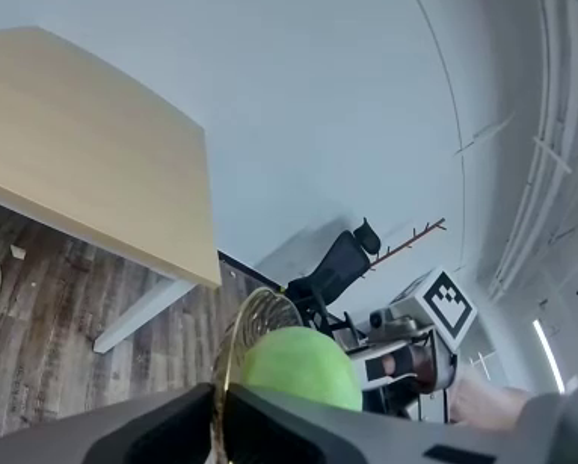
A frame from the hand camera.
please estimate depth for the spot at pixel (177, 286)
47.3 cm
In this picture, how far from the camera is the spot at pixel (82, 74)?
49.3 cm
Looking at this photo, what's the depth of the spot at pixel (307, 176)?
157.7 cm
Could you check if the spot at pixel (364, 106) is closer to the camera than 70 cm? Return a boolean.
False
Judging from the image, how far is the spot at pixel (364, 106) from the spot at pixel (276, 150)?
59.2 cm
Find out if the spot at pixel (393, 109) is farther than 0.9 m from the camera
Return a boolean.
True
